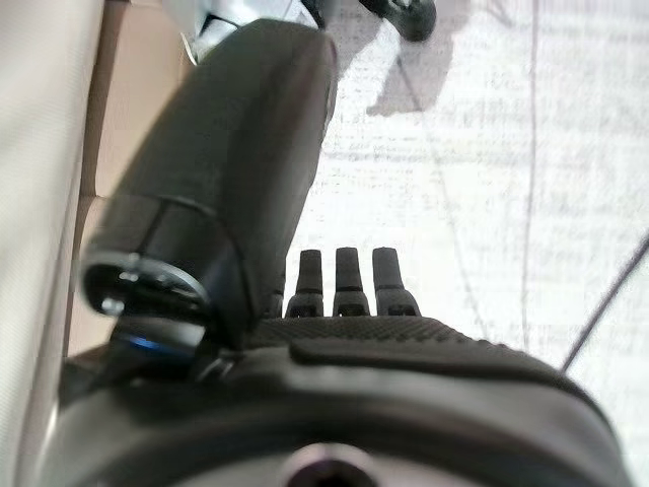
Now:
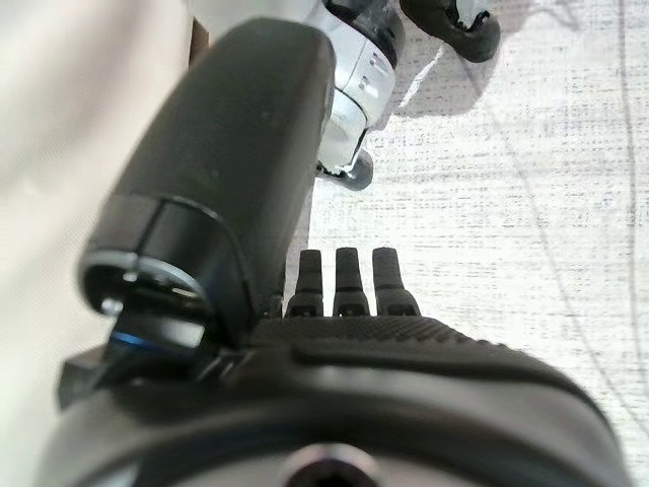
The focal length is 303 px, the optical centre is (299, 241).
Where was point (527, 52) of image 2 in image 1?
[457, 44]
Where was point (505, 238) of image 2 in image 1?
[425, 219]
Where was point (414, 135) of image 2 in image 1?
[351, 113]
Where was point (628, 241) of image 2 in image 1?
[523, 226]
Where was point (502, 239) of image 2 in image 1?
[422, 219]
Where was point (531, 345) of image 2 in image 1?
[440, 315]
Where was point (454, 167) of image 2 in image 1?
[385, 149]
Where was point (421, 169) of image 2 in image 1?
[356, 148]
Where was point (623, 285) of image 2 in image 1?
[517, 264]
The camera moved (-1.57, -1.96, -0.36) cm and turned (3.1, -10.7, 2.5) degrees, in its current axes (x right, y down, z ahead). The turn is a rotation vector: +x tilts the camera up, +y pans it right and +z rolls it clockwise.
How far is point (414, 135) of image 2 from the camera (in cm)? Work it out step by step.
Same point in image 1: (351, 113)
Lens distortion: small
Corrected for the turn = (351, 113) rotated by (-3.1, 10.7, -2.5) degrees = (404, 123)
Disparity in y = 123 - 135 = -12 px
Pixels from centre = 123 - 241 = -118 px
Depth = (focal length * move down - pixels from centre * move ahead) / disparity = (303 * (-1.96) - (-118) * (-0.36)) / (-12) = (-593.88 - 42.48) / (-12) = -636.36 / (-12) = 53.0 cm
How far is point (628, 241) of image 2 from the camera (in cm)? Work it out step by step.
Same point in image 1: (523, 226)
Lens distortion: small
Corrected for the turn = (523, 226) rotated by (-3.1, 10.7, -2.5) degrees = (624, 228)
Disparity in y = 228 - 241 = -13 px
Pixels from centre = 228 - 241 = -13 px
Depth = (focal length * move down - pixels from centre * move ahead) / disparity = (303 * (-1.96) - (-13) * (-0.36)) / (-13) = (-593.88 - 4.68) / (-13) = -598.56 / (-13) = 46.0 cm
